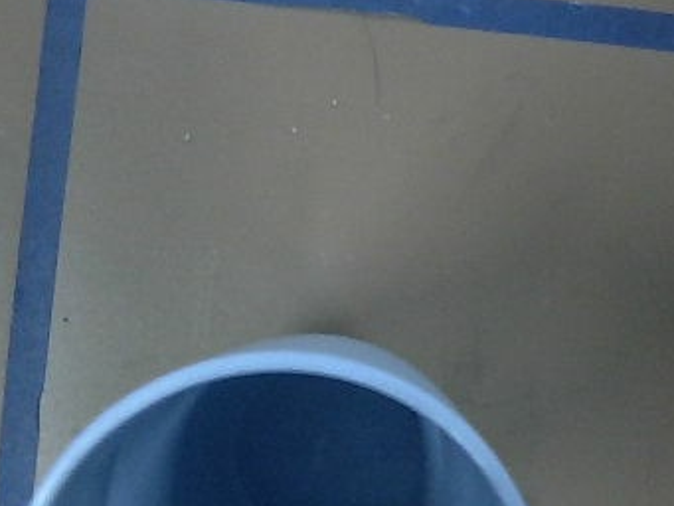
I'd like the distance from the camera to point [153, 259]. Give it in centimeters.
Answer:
About 23.7 cm
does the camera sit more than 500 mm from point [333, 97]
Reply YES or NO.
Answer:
NO
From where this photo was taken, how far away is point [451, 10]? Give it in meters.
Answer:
About 0.231 m
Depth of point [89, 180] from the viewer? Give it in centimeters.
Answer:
About 23.7 cm
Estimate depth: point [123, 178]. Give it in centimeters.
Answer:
About 23.7 cm
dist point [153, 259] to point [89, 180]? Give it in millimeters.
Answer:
About 25 mm
